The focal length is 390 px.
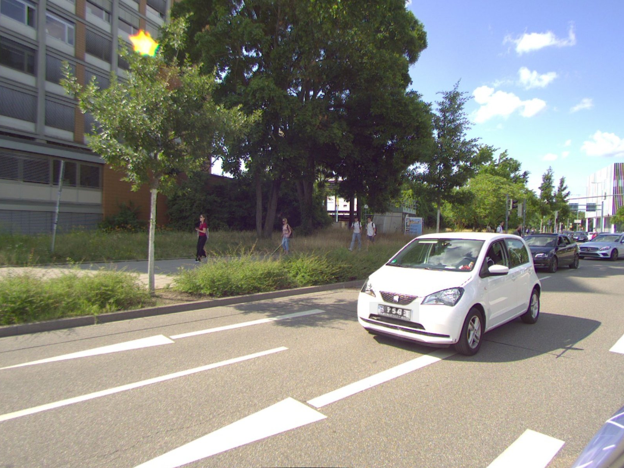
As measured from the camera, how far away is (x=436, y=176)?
49.0 ft

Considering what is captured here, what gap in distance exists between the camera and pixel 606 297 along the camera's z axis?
29.4 ft

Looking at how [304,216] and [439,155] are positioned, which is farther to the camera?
[304,216]

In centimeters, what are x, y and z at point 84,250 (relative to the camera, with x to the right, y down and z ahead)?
(-783, 56, 1323)

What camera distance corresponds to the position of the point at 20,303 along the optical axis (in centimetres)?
580

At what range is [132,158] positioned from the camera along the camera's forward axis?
7.57m

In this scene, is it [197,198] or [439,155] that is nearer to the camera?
[439,155]

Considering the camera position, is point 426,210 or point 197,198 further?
point 426,210

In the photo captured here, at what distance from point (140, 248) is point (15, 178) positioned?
10311 millimetres

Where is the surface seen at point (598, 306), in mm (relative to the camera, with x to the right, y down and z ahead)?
(5722, 1392, 7805)

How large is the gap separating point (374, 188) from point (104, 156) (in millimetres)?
22203

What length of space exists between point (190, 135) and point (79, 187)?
17.8m

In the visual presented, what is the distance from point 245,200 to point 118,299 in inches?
978

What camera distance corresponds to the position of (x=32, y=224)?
64.5 feet

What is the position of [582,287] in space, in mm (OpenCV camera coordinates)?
(7194, 1367, 10372)

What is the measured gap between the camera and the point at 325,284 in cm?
983

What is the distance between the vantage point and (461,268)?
502 cm

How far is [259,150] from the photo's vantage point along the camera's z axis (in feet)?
54.8

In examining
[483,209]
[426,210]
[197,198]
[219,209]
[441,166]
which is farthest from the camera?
[426,210]

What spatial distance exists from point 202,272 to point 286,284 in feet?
6.89

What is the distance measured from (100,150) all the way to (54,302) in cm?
295

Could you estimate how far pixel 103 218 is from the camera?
23025 millimetres

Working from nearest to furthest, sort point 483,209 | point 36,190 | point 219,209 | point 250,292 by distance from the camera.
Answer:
1. point 250,292
2. point 36,190
3. point 219,209
4. point 483,209
